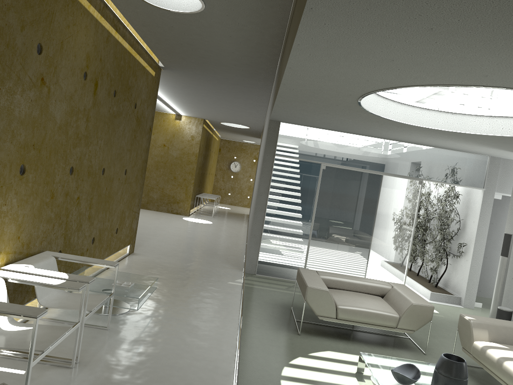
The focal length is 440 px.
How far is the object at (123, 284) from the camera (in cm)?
480.8
